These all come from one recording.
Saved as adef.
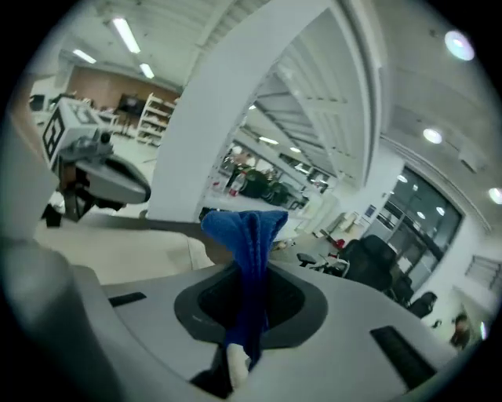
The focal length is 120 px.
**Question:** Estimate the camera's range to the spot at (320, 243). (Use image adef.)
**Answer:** 3.66 m

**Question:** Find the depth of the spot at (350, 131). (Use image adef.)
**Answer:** 1.78 m

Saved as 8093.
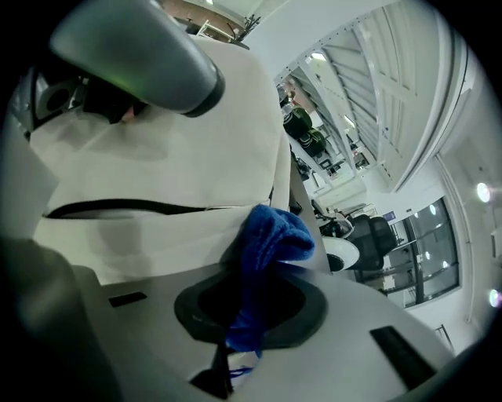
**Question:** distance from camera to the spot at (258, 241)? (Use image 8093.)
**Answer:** 0.10 m

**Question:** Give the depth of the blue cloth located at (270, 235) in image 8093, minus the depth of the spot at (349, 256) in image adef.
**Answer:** -0.72 m

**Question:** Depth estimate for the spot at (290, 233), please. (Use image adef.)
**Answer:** 2.00 m

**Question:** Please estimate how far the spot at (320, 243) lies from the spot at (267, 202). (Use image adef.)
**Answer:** 3.56 m

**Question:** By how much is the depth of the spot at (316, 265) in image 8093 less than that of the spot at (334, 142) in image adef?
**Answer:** 2.27 m

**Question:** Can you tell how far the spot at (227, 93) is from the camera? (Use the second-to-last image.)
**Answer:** 0.33 m

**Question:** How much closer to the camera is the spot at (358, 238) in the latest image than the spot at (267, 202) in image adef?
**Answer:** 0.47 m

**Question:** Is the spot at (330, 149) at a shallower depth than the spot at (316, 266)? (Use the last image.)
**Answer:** no

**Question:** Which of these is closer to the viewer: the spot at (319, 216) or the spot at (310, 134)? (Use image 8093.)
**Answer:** the spot at (319, 216)

